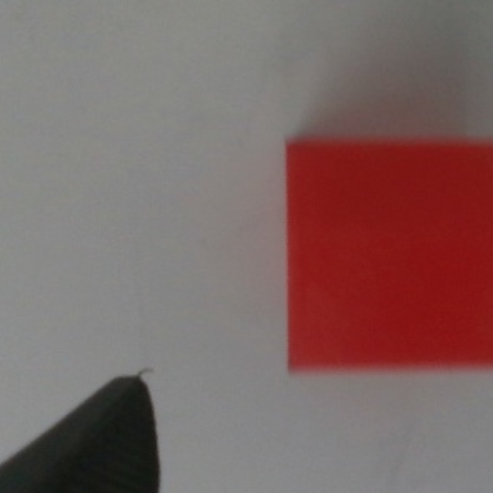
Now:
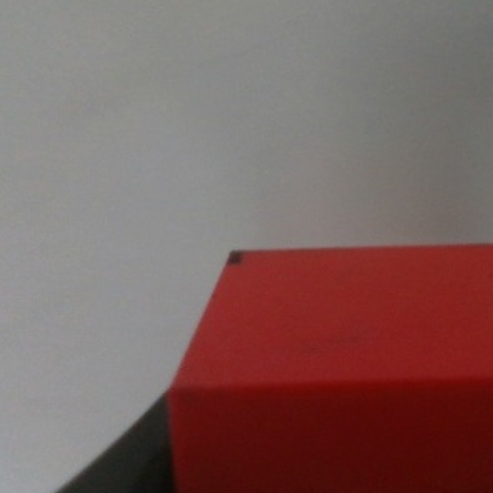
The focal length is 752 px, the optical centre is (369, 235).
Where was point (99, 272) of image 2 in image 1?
hidden
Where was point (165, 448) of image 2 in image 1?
on the gripper
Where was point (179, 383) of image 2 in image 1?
on the gripper
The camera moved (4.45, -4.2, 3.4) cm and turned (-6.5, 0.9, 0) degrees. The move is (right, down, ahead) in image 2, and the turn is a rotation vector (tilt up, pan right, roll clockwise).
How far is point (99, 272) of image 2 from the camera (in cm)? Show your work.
Match in image 1: hidden, so can't triangulate
Depth ≈ 17.4 cm
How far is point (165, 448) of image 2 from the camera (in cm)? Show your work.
Match in image 1: it moves with the camera, so can't triangulate
Depth ≈ 9.1 cm
